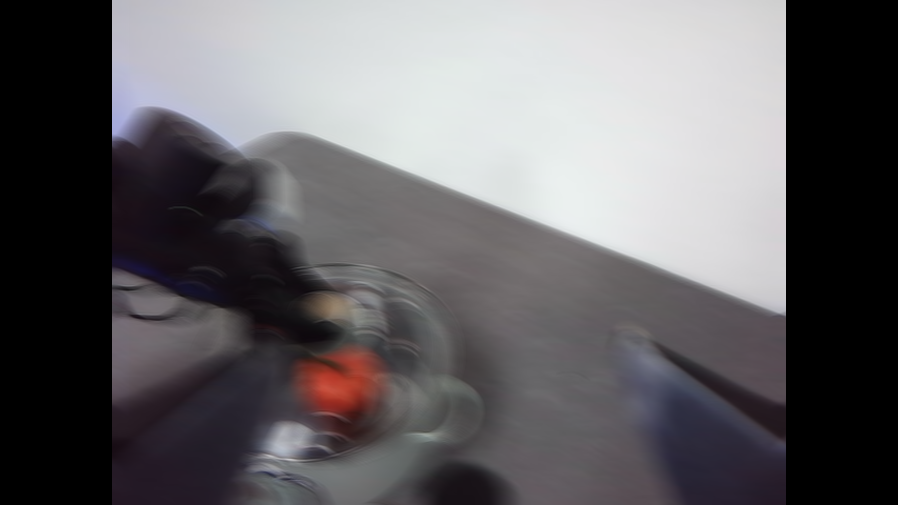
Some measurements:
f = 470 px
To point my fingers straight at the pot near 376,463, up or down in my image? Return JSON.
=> {"result": "down"}
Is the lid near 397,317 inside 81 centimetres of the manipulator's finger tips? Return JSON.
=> {"result": true}
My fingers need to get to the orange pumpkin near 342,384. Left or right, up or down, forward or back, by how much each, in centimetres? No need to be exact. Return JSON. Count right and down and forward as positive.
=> {"right_cm": -12, "down_cm": 23, "forward_cm": 29}
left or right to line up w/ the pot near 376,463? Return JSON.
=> {"result": "left"}
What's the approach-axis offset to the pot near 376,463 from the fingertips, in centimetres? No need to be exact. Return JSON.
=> {"result_cm": 21}
